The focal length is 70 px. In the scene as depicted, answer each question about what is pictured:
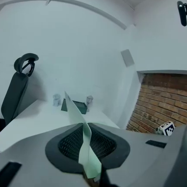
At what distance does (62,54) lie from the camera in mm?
562

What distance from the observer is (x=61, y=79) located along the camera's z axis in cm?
61.2

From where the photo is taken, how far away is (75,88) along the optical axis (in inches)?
27.12

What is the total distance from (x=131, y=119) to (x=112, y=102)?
1.221 ft

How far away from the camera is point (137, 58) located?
30.29 inches

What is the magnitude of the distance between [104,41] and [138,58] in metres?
0.505

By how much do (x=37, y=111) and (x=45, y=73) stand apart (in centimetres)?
38.6

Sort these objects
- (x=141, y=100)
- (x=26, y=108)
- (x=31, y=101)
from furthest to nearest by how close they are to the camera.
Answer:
1. (x=141, y=100)
2. (x=31, y=101)
3. (x=26, y=108)

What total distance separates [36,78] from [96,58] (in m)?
0.688

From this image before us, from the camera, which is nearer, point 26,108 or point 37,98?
point 26,108

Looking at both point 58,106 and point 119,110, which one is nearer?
point 58,106

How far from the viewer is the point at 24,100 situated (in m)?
0.486

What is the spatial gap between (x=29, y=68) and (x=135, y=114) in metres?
1.293

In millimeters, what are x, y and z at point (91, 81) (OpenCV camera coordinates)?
(-16, -137, 745)

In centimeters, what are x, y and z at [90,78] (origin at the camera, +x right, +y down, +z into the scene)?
(-3.5, -17.0, 72.9)

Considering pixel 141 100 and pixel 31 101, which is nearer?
pixel 31 101

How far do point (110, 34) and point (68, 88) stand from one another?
0.904 m

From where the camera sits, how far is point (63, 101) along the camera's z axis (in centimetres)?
58.9

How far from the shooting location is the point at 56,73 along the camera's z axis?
0.583 metres

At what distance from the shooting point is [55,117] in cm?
42.1

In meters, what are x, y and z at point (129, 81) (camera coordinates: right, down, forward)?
(0.474, -0.159, 0.818)

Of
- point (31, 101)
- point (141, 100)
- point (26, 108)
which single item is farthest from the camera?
point (141, 100)

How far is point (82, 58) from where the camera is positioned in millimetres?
650
